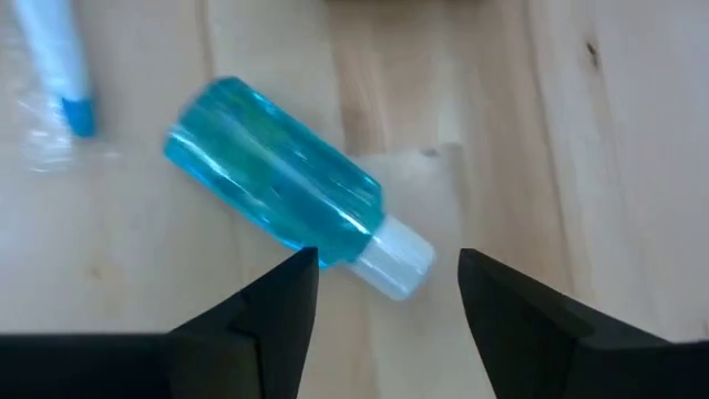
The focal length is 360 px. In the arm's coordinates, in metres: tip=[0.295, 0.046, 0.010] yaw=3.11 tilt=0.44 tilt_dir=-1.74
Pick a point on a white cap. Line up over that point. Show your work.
White cap: at (393, 258)
Spot straight below the gripper: (385, 259)
Offset right in the image ≈ 0.003 m
Offset up in the image ≈ 0.000 m
Image right, in the arm's axes = (cos(yaw), sin(yaw)) = (cos(3.11), sin(3.11)) = (-1.000, 0.032)
Image up, in the arm's axes = (-sin(yaw), cos(yaw)) = (-0.032, -1.000)
Move = offset right × image right + offset up × image up = 0.003 × (-1.000, 0.032) + 0.000 × (-0.032, -1.000) = (-0.003, 0.000) m
New position = tip + move = (0.295, 0.046) + (-0.003, 0.000) = (0.292, 0.046) m
Length of the move = √((-0.003)² + 0.000²) = 0.003 m
Lined up before the move (within 0.02 m)? 0.003 < 0.02, so yes
